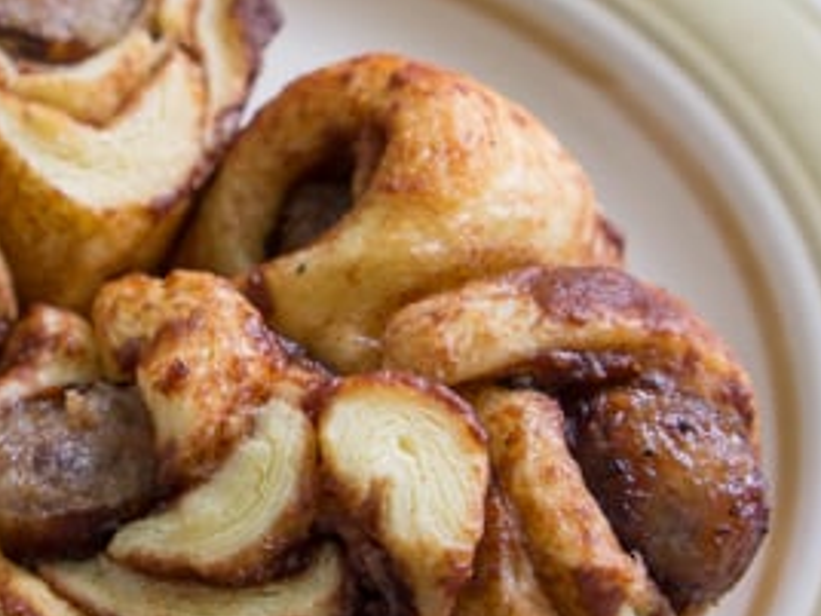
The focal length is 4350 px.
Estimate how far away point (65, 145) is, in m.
0.387
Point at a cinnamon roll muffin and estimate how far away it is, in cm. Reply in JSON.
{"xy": [359, 491], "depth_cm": 35.8}
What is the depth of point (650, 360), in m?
0.368
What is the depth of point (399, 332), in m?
0.369
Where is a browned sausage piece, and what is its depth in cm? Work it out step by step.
Position in the image: (675, 485)
Endpoints: (608, 387), (736, 580)
Size in the image = √((736 - 608)² + (580 - 387)²) = 232 px
Real size ≈ 1.9 cm
Distance from the camera = focal length × real size / size in the image = 4350 × 1.9 / 232 = 35.6 cm
